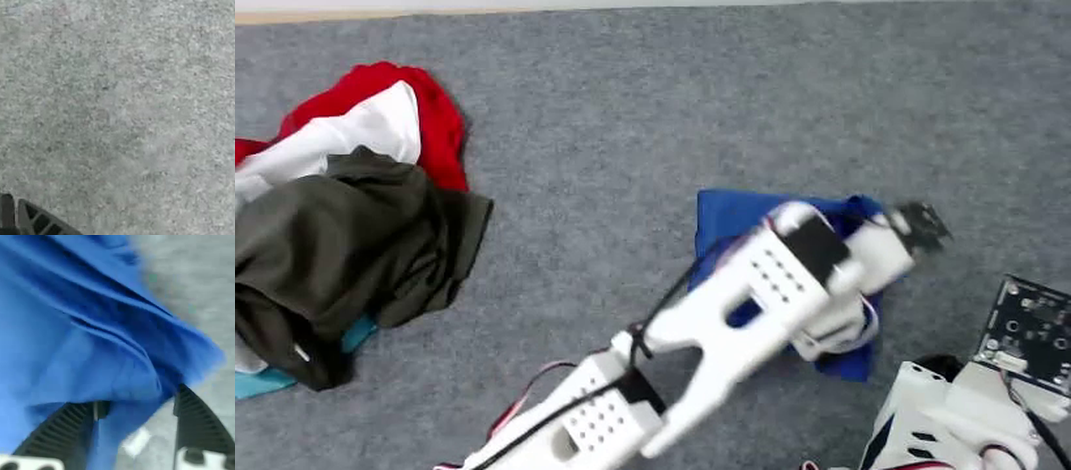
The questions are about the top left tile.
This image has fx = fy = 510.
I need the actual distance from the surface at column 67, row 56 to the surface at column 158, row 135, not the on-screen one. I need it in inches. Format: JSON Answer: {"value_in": 3.0}
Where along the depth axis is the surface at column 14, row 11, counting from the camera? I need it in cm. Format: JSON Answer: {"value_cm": 32.7}
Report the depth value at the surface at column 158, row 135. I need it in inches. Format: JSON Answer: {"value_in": 12.4}
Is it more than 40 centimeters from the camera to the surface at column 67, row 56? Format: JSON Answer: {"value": false}
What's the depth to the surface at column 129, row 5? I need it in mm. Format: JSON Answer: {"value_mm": 350}
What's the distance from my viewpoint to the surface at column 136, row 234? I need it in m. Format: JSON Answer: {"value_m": 0.288}
